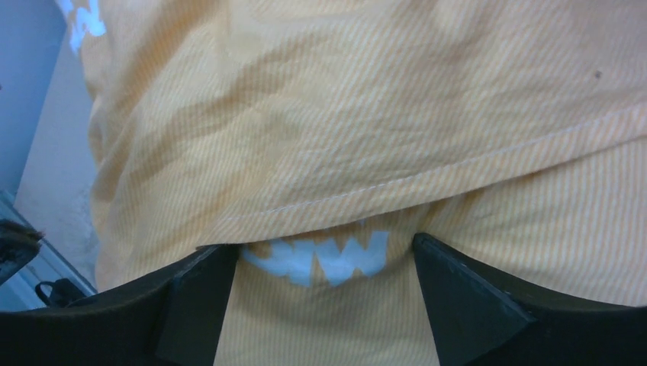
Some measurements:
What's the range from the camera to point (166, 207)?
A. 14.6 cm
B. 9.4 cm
A

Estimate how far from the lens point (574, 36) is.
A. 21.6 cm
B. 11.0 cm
B

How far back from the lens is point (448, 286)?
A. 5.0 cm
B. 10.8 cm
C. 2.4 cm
B

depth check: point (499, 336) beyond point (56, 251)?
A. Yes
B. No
B

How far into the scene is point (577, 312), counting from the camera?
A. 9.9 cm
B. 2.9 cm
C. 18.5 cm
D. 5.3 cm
D

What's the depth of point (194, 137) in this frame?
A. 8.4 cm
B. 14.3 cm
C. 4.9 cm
B

